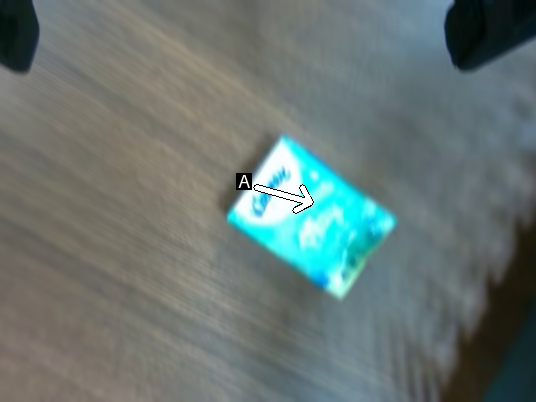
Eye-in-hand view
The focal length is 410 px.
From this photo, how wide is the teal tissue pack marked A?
5.0 cm
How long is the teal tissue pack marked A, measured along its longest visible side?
7.2 cm
